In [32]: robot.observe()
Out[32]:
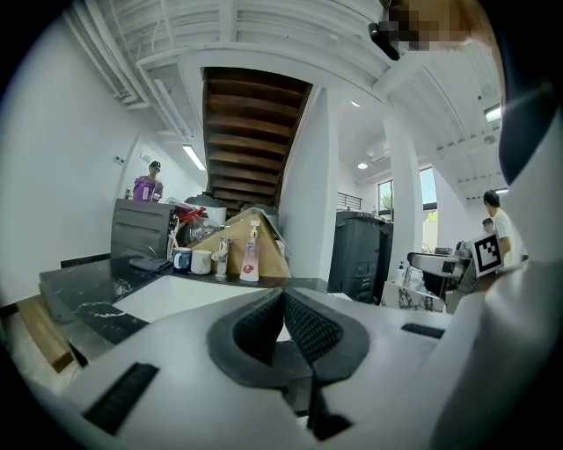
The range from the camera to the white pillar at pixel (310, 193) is 1.23 meters.
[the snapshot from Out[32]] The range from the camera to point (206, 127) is 1.37 meters.
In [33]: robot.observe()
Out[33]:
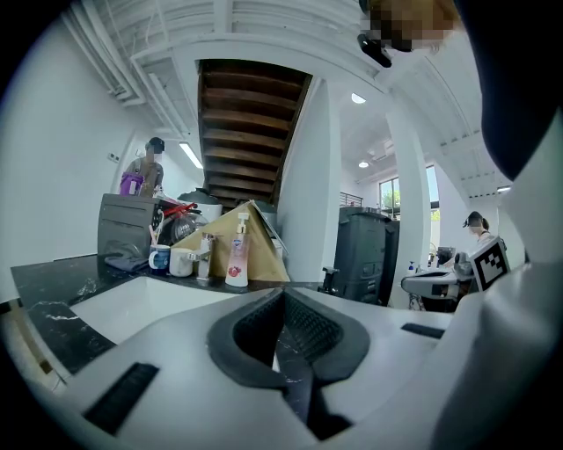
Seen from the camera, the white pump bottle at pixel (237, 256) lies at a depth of 0.43 meters.
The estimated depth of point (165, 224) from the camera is 0.59 meters.
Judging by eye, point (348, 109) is 2.38 meters from the camera.
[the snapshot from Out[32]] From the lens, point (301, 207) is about 1.45 meters away.
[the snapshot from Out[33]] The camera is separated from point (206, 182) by 2.03 meters.
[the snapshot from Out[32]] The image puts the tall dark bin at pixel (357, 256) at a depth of 1.04 meters.
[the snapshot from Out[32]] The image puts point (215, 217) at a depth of 1.42 meters.
